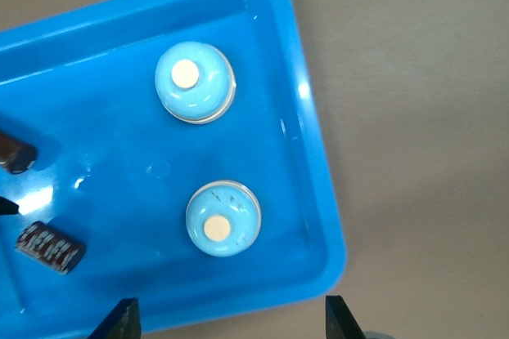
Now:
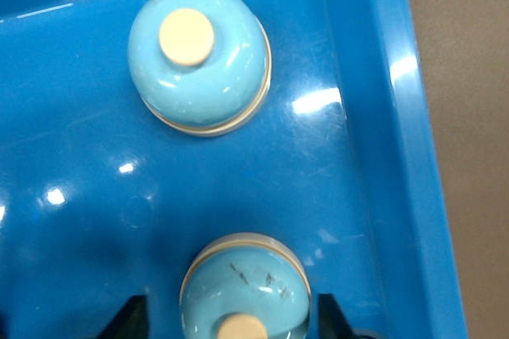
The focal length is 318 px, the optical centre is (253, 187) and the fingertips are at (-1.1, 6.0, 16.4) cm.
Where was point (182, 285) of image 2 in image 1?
[187, 207]
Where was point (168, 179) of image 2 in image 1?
[177, 148]
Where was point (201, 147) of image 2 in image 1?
[196, 130]
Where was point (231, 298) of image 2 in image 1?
[211, 208]
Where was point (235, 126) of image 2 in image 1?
[213, 118]
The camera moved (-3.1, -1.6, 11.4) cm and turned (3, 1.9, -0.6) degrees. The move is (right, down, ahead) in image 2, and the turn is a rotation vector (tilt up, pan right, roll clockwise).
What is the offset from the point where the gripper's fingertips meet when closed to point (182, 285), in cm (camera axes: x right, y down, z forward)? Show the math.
Match in image 1: (187, 207)
Lens distortion: small
Corrected for the turn = (187, 207) rotated by (-3, -1.9, 0.6) degrees = (175, 223)
Shift in y = 223 - 285 = -62 px
Pixels from centre = 223 - 187 = 36 px
Depth = (focal length * move down - pixels from centre * move ahead) / shift = (318 * (-1.6) - 36 * 11.4) / (-62) = (-508.8 - 410.4) / (-62) = -919.2 / (-62) = 14.8 cm
Right of the camera = (x - centre x) * depth / focal length = (182 - 253) * 14.8 / 318 = -3.3 cm
Down from the camera = (y - centre y) * depth / focal length = (285 - 187) * 14.8 / 318 = 4.6 cm
From the fingertips = (right, down, depth) - fingertips = (-3.3, 4.6, 14.8) - (-1.1, 6.0, 16.4) = (-2.2, -1.4, -1.6) cm
Between the fingers? maybe
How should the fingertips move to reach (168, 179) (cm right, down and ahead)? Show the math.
Match in image 1: (177, 148)
Lens distortion: small
Corrected for the turn = (177, 148) rotated by (-3, -1.9, 0.6) degrees = (167, 164)
Shift in y = 164 - 179 = -15 px
Pixels from centre = 164 - 187 = -23 px
Depth = (focal length * move down - pixels from centre * move ahead) / shift = (318 * (-1.6) - (-23) * 11.4) / (-15) = (-508.8 - (-262.2)) / (-15) = -246.6 / (-15) = 16.4 cm
Right of the camera = (x - centre x) * depth / focal length = (168 - 253) * 16.4 / 318 = -4.4 cm
Down from the camera = (y - centre y) * depth / focal length = (179 - 187) * 16.4 / 318 = -0.4 cm
From the fingertips = (right, down, depth) - fingertips = (-4.4, -0.4, 16.4) - (-1.1, 6.0, 16.4) = (-3.3, -6.4, 0.0) cm
Between the fingers? no
